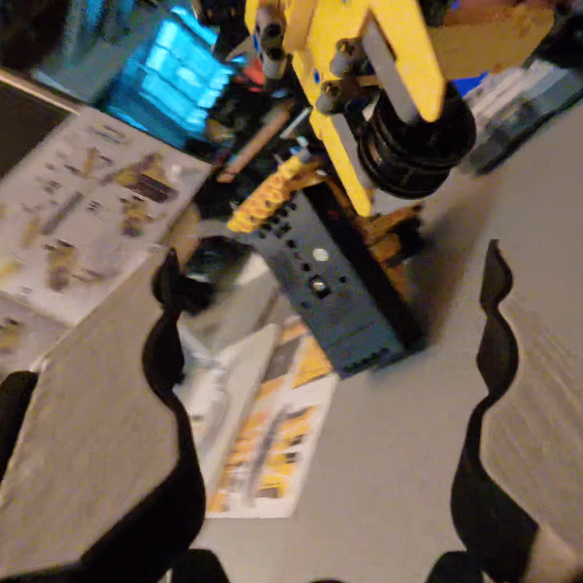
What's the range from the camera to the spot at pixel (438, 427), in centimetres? Roughly 23.3 centimetres
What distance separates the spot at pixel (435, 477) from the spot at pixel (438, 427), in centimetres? Roughly 2.5 centimetres
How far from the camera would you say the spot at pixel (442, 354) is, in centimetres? Roughly 26.2 centimetres
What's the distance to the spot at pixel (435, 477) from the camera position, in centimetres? Roughly 21.7 centimetres
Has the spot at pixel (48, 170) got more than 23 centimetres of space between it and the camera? Yes
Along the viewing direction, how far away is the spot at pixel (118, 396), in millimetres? Roughly 86 millimetres
